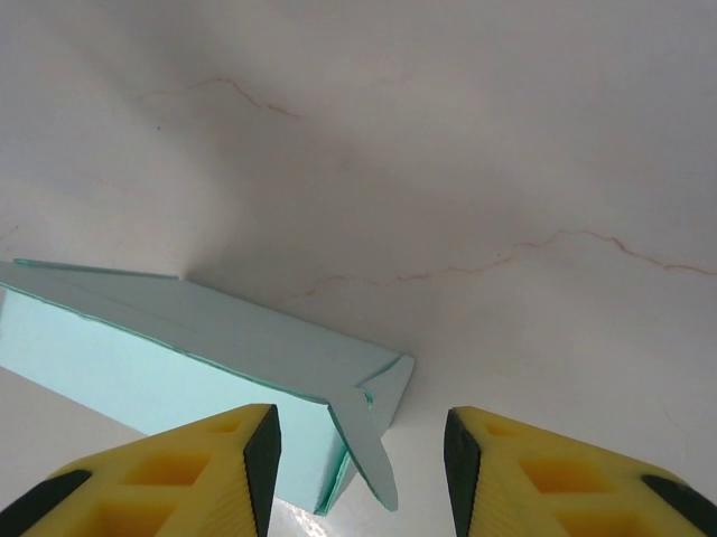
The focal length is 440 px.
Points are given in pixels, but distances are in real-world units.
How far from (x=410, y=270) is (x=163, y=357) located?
134mm

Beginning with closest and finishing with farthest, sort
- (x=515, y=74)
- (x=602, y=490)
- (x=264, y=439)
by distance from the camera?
(x=602, y=490)
(x=264, y=439)
(x=515, y=74)

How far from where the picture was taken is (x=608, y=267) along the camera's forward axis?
21.1 cm

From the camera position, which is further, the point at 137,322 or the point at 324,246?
the point at 324,246

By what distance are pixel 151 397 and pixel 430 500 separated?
148 mm

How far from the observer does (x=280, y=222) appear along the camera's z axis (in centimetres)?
26.4

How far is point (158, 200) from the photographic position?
0.957 feet

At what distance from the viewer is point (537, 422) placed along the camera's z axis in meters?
0.21

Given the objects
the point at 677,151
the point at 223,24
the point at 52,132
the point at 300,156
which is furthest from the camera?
the point at 52,132

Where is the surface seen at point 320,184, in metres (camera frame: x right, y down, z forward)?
(-0.021, -0.050, 0.260)

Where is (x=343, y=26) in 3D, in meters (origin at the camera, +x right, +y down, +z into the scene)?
(-0.008, -0.149, 0.268)

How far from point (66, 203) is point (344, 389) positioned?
11.03 inches

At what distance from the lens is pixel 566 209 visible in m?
0.22

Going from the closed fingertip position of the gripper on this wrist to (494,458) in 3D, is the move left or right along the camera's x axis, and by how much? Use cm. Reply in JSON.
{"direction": "right", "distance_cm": 2.0}

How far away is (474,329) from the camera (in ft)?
0.74

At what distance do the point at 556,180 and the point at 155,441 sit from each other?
0.21 metres

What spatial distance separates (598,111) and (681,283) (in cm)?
9.3

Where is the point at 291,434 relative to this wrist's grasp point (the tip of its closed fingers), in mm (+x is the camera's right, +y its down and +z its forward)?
(-21, 17, 39)

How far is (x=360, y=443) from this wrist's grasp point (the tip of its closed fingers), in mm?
46

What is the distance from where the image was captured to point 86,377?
0.519 feet

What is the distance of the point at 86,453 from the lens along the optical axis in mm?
284

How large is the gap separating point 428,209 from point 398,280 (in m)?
0.04

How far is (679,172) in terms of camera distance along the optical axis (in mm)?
207

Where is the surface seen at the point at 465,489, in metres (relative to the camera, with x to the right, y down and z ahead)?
(0.020, 0.040, 0.078)

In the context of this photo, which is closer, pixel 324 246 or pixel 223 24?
pixel 324 246

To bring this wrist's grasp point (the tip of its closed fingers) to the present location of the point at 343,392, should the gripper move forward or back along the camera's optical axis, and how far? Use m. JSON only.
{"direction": "forward", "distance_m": 0.050}

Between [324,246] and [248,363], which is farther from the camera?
[324,246]
